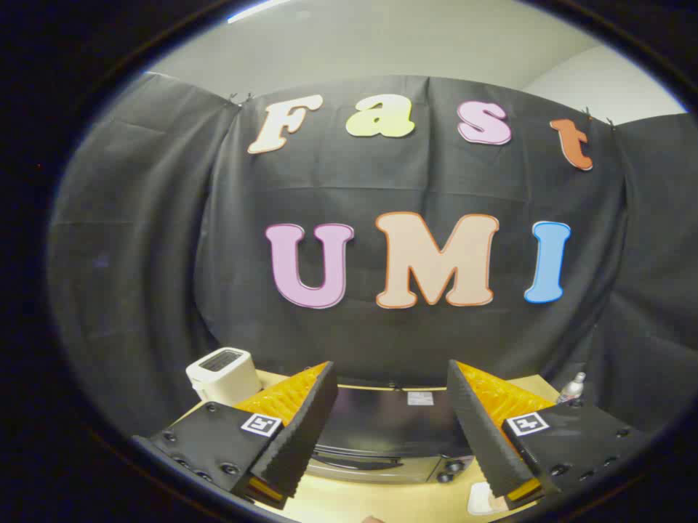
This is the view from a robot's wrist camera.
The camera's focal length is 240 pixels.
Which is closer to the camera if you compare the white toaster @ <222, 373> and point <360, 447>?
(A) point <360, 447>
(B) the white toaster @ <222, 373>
(A)

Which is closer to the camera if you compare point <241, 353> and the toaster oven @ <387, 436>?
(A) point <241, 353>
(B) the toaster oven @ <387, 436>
(B)

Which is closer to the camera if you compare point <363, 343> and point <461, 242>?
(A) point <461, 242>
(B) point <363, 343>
(A)

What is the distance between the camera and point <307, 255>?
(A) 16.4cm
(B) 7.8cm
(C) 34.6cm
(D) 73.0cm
(D)

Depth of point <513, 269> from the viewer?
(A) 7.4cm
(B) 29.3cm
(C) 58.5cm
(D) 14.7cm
(C)

